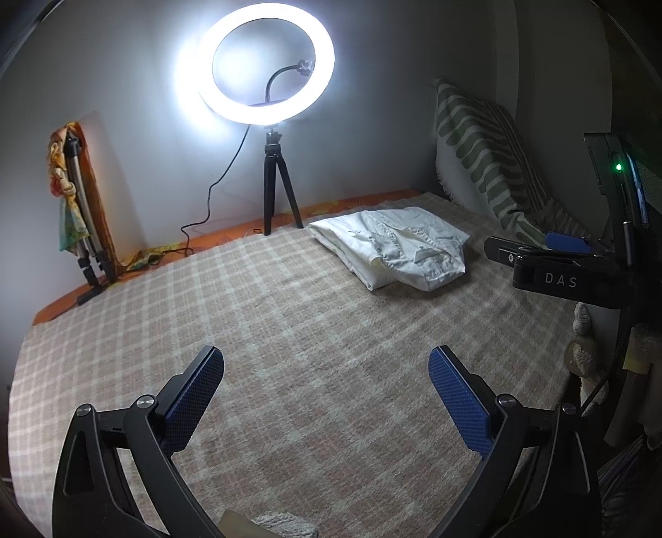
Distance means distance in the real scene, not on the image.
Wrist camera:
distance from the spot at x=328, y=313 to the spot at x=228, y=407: 7 inches.
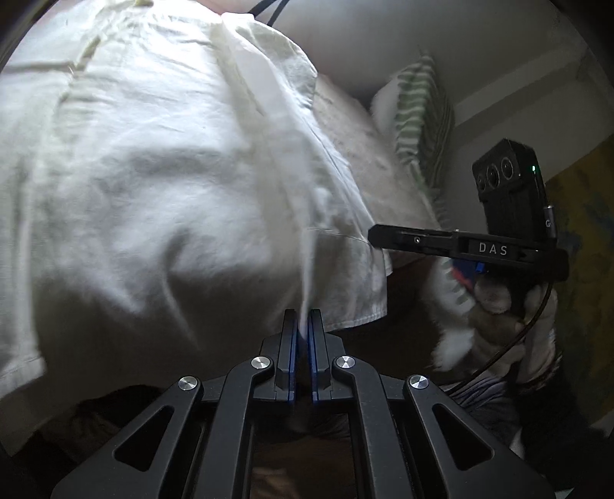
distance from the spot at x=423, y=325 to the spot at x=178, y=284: 28 inches.
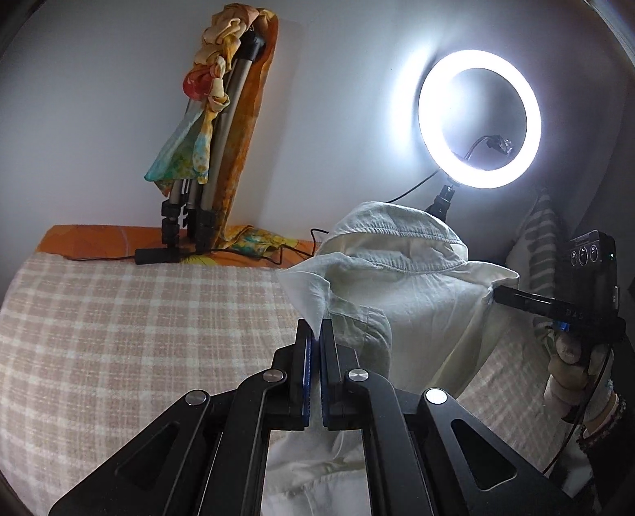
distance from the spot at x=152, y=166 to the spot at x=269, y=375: 10 inches.
